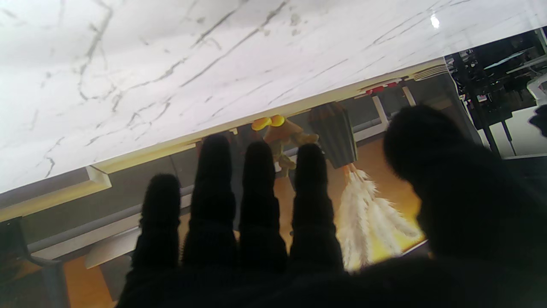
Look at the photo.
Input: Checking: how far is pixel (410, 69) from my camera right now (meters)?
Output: 0.777 m from the camera.
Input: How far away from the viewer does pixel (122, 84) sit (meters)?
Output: 0.164 m from the camera.
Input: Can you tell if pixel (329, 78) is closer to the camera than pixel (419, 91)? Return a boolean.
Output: True
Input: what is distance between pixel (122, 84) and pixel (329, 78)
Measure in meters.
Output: Around 0.249 m.
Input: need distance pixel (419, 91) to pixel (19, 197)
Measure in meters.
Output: approx 1.097 m
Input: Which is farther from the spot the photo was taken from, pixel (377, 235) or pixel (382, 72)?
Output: Pixel (377, 235) lies farther out.
